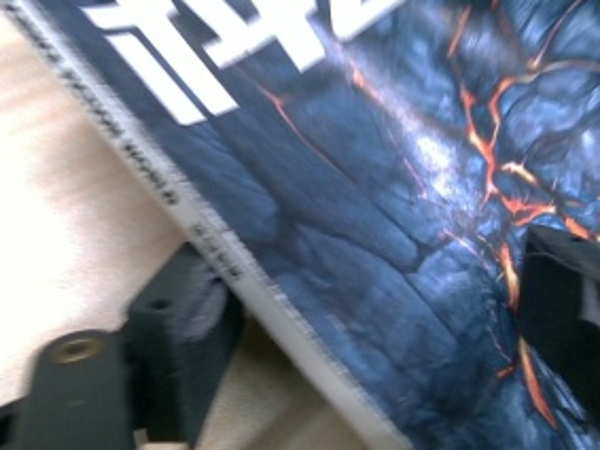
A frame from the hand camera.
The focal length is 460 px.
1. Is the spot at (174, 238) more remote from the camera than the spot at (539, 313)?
Yes
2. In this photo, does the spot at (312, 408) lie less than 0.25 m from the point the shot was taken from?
Yes
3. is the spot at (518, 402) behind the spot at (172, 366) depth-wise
Yes
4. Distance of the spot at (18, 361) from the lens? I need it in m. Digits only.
0.100
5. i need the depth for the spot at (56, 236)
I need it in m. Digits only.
0.113
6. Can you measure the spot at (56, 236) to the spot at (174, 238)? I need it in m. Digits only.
0.026
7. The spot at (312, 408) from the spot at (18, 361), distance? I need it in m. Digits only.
0.063
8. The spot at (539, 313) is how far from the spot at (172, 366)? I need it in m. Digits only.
0.066
